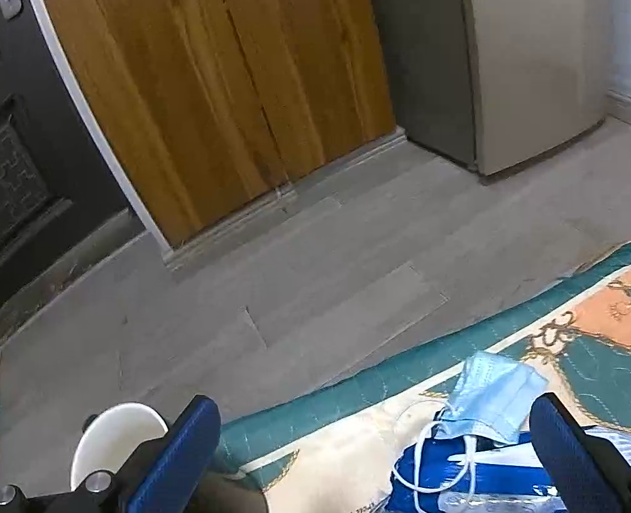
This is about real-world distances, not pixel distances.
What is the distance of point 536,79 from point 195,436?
2.849ft

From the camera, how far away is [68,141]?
100.6 cm

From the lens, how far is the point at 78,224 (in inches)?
45.18

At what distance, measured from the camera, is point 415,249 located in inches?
27.93

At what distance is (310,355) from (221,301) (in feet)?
0.82

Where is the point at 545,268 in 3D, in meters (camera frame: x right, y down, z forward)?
(0.393, 0.014, 0.584)

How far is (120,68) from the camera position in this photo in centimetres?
57.1

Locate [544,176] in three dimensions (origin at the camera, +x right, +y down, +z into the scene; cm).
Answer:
(51.2, -19.5, 75.9)

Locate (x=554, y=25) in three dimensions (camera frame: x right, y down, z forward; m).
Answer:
(0.478, -0.517, 0.602)

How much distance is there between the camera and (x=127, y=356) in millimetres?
743

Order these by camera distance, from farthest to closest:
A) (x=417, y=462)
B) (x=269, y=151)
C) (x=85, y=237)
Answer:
(x=85, y=237), (x=269, y=151), (x=417, y=462)

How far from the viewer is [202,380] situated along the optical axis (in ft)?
2.09

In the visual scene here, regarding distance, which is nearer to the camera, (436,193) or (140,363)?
(140,363)

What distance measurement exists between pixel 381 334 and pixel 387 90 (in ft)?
1.88

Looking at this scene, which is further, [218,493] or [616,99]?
[616,99]

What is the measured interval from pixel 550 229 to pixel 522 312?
47.2cm

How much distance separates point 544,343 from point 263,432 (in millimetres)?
228

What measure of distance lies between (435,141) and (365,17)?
34.1 centimetres

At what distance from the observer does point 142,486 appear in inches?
2.62

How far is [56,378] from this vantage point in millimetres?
772

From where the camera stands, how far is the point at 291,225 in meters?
0.88

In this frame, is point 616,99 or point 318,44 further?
point 616,99

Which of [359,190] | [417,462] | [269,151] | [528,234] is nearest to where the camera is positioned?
[417,462]
